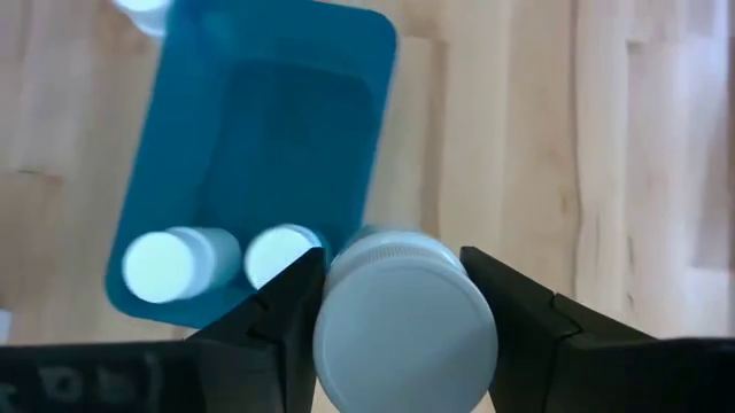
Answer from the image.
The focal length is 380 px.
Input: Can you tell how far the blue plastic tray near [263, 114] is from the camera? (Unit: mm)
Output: 268
